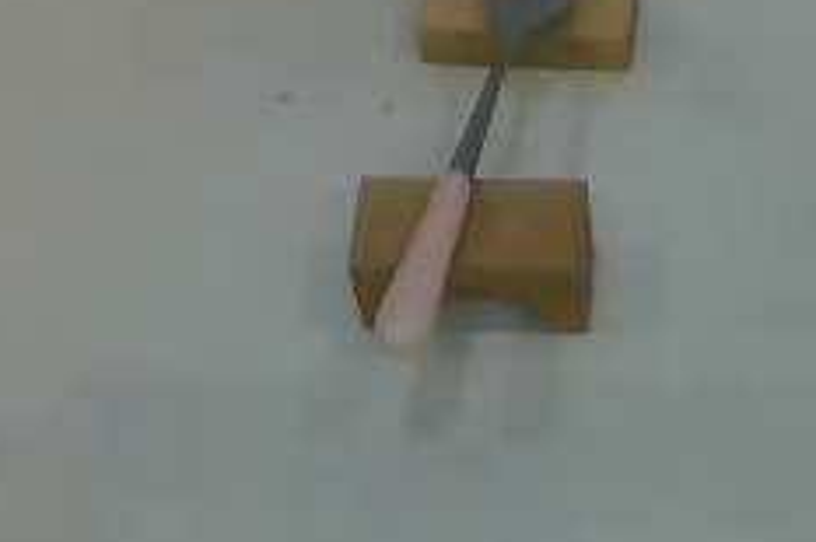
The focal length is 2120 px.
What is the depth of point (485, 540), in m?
0.545
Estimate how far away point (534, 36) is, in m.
0.613
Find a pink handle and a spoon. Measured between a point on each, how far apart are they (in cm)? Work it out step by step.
Pink handle: at (422, 277), depth ≈ 55.3 cm
Spoon: at (523, 5), depth ≈ 61.5 cm
Gap in the image plane ≈ 9.0 cm
Depth gap = 61.5 - 55.3 = 6.2 cm
Total distance = √(gap in the image plane² + depth gap²) = √(9.0² + 6.2²) = 10.9 cm
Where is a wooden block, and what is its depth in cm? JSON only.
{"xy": [593, 40], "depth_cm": 61.2}
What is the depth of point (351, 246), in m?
0.560
